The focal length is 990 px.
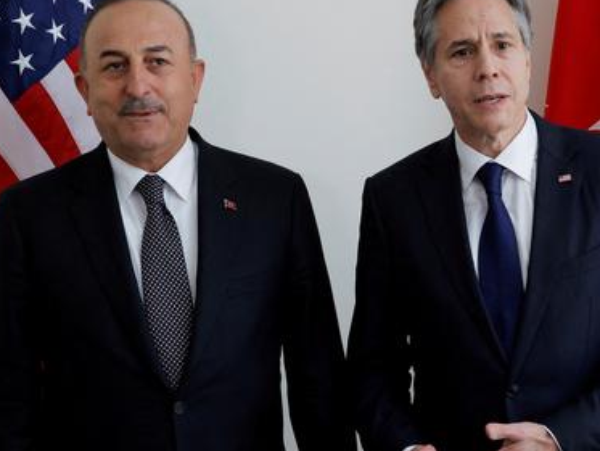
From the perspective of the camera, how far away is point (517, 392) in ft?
4.87

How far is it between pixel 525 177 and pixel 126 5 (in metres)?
0.74

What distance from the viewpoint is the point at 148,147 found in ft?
5.54

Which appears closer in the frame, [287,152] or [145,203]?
[145,203]

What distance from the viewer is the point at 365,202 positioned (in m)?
1.71

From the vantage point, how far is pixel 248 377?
1.67 meters

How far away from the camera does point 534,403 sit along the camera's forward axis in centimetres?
149

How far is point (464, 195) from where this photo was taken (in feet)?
5.36

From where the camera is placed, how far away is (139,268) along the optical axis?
1.69 meters

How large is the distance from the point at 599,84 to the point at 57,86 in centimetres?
117

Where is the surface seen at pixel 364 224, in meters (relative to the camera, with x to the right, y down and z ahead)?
(0.11, 0.00, 1.70)

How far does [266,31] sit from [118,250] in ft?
3.31

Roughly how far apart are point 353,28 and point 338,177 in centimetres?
37

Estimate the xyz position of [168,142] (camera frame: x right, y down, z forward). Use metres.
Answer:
(-0.22, -0.14, 1.71)

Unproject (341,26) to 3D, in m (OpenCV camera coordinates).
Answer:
(0.11, -0.49, 2.48)

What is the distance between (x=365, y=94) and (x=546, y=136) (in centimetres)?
92

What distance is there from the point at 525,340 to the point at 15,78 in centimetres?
130

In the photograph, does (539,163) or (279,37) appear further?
(279,37)

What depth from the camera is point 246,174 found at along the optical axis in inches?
69.7

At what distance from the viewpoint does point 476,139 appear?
162 centimetres
